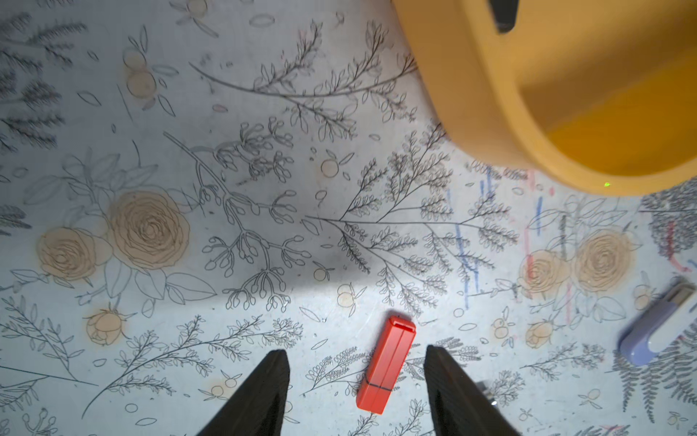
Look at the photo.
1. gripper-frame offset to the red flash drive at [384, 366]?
1.9cm to the right / 4.9cm down / 2.9cm forward
